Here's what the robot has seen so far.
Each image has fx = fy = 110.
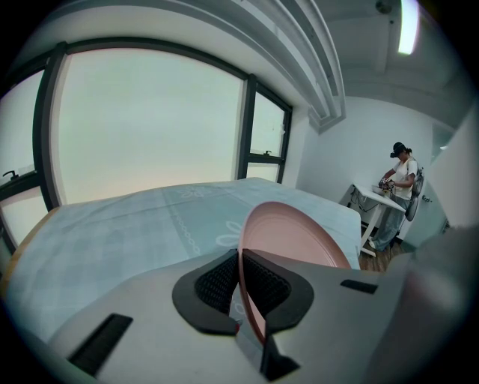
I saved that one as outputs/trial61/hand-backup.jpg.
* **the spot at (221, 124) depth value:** 38 in
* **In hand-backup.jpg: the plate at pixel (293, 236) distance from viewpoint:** 7 in
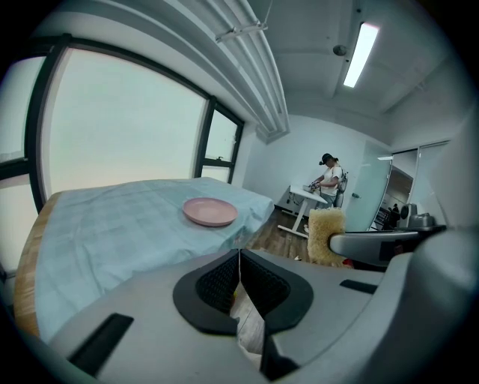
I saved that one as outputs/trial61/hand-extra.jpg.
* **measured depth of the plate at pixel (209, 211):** 21 in
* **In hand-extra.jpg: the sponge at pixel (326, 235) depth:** 5 in
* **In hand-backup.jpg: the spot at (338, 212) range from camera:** 17 in
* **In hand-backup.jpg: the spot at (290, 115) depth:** 59 in
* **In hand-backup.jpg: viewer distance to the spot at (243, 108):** 40 in
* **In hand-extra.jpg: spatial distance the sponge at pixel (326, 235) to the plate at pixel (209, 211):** 19 in
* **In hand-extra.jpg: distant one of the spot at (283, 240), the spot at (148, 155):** the spot at (283, 240)
